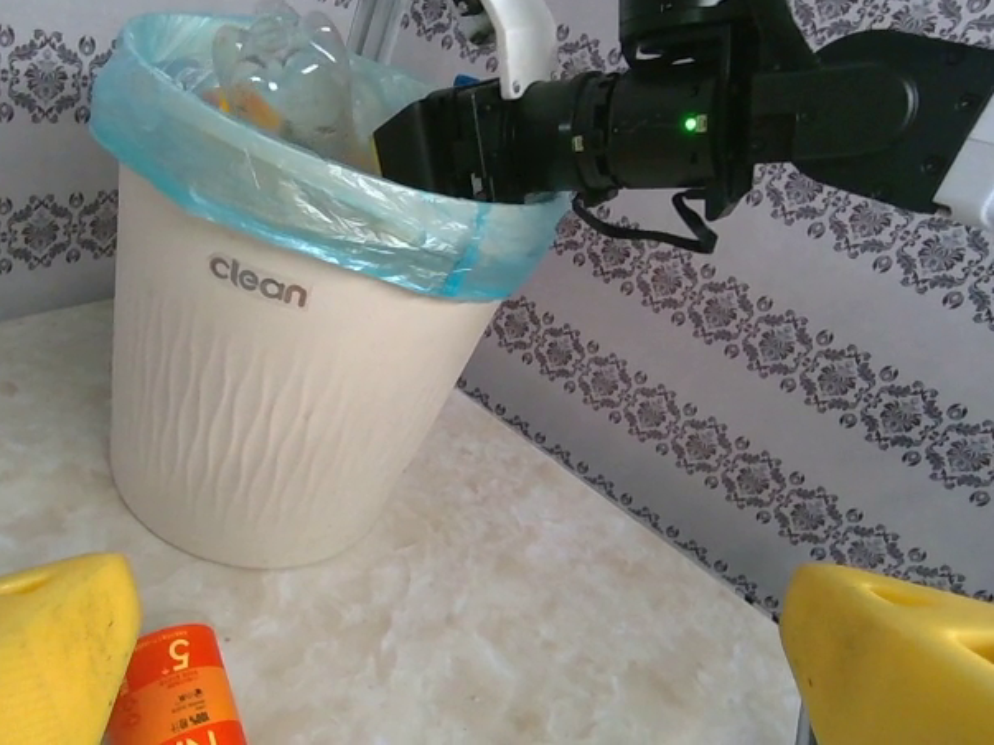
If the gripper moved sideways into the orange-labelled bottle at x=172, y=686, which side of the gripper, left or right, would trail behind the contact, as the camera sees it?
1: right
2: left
1: right
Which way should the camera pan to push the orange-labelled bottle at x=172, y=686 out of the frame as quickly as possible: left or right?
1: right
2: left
1: right
